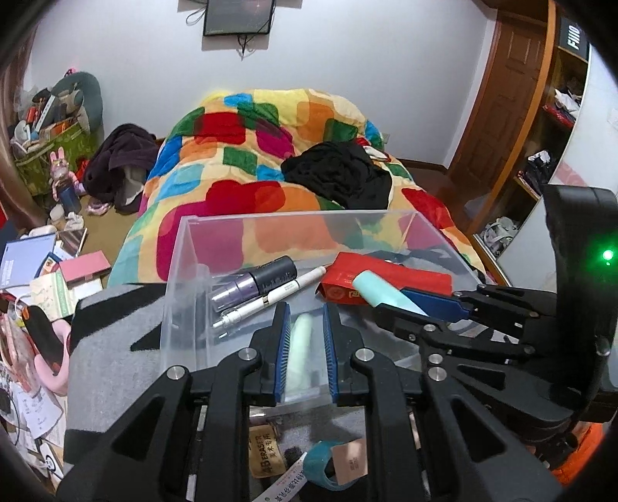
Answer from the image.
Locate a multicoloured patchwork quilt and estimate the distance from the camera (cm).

<270, 147>, 66.4cm

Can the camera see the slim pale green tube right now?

Yes

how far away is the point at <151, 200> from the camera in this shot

49.5cm

